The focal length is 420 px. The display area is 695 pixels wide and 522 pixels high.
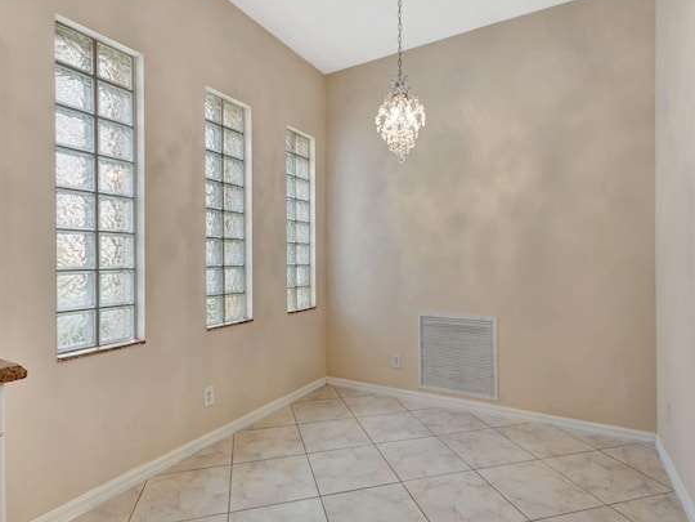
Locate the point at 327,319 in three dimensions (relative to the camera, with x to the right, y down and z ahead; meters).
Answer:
(-0.19, 0.55, 3.98)

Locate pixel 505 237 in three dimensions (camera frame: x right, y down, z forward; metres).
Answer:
(1.18, -0.17, 3.12)

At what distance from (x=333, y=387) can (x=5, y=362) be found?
2942mm

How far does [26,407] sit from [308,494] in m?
1.34

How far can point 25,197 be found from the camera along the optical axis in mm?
1758

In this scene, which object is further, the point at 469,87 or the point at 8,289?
the point at 469,87

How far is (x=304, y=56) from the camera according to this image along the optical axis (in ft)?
11.8

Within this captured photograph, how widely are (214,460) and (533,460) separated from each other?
6.22ft

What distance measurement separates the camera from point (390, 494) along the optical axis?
6.98 ft

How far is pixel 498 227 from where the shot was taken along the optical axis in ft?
10.3

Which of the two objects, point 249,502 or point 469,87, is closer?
point 249,502

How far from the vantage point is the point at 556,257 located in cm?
294

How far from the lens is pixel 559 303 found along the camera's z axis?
2950 mm

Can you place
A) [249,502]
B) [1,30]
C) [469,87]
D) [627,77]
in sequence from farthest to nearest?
1. [469,87]
2. [627,77]
3. [249,502]
4. [1,30]

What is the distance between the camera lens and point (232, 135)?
9.72 feet

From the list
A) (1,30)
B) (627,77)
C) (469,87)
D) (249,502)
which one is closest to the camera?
(1,30)

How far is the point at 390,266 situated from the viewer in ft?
11.9

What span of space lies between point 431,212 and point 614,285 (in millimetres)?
1378

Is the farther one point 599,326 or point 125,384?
point 599,326

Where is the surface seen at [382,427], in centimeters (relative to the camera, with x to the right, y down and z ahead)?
(25, 119, 299)

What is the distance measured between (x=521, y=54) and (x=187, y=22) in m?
2.31

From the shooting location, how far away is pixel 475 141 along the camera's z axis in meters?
3.22

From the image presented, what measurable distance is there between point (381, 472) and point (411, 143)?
1929 millimetres
